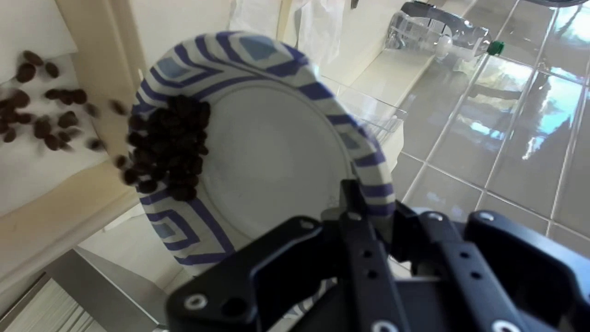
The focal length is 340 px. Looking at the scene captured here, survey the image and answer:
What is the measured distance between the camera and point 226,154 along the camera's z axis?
202 millimetres

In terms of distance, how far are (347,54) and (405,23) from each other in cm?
19.5

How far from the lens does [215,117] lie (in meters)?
0.19

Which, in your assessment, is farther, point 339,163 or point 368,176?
point 339,163

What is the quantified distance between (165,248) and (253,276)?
34.2cm

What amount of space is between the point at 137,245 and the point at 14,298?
10.8 cm

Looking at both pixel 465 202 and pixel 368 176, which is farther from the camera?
pixel 465 202

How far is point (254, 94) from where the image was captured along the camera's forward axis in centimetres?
17.5

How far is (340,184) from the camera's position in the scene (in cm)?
17.2

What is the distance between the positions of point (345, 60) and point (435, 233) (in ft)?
1.77

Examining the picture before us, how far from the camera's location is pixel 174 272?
17.47 inches

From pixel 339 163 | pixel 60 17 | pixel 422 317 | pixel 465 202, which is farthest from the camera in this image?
pixel 465 202

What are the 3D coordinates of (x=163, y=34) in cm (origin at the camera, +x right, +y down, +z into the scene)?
(-10.2, -10.2, 25.9)

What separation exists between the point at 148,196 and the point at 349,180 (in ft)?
0.38

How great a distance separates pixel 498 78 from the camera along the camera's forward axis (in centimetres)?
72.1

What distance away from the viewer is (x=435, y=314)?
0.272 ft

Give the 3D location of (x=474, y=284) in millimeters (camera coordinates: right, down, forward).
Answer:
(44, 29, 83)

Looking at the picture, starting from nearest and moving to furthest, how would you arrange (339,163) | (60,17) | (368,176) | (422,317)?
(422,317)
(368,176)
(339,163)
(60,17)

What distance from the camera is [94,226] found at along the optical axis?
0.24m

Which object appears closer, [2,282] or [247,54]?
[247,54]

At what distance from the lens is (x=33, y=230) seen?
0.742 ft

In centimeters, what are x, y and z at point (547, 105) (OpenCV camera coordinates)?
(50.1, -12.4, 67.9)

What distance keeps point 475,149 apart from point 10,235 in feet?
2.11
